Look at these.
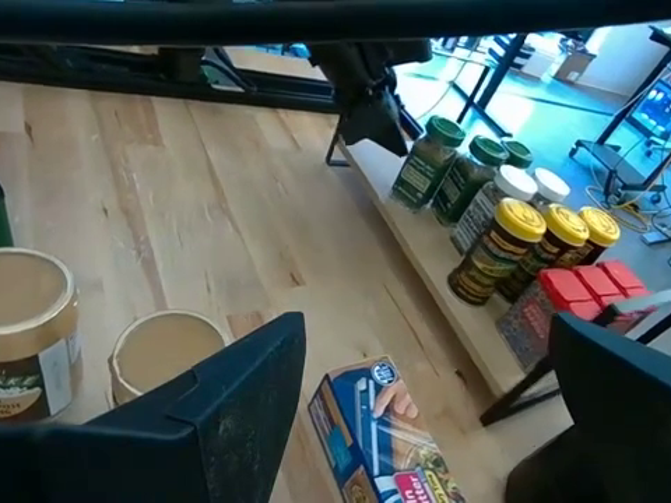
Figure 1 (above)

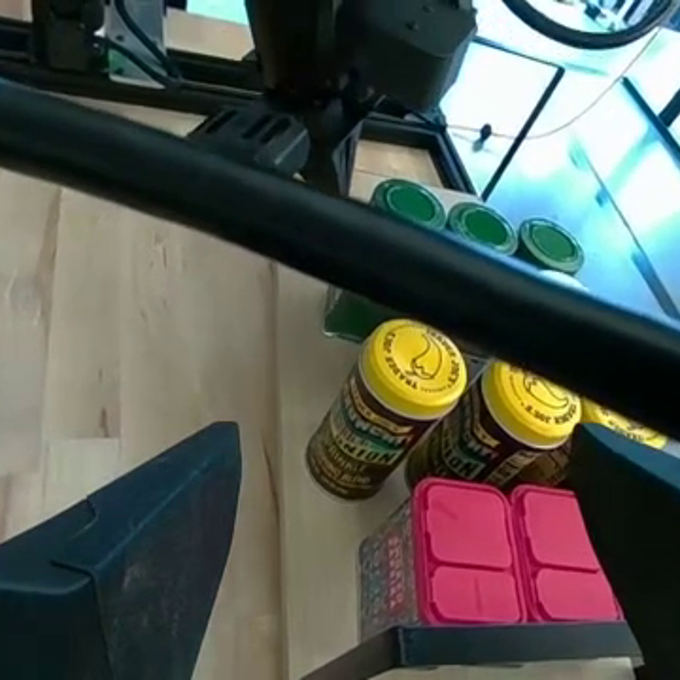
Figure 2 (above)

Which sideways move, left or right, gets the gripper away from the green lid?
left

